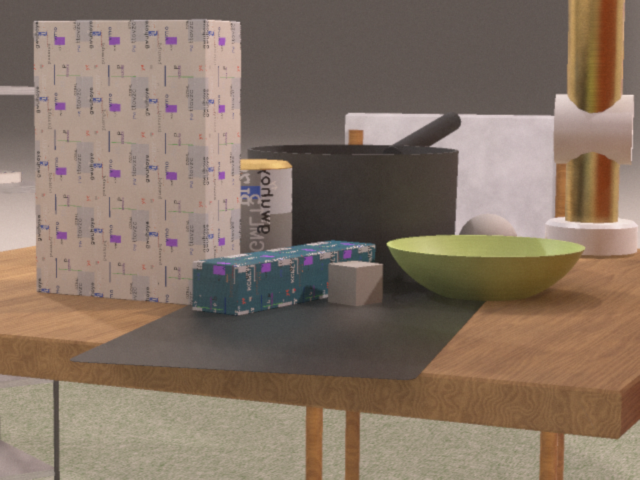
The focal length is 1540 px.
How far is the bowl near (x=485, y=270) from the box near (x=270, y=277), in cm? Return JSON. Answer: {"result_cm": 17}
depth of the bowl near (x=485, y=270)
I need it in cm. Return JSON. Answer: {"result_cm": 124}
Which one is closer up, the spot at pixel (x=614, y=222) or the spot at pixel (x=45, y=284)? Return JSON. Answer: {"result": "spot at pixel (x=45, y=284)"}
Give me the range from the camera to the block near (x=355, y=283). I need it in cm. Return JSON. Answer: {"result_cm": 124}
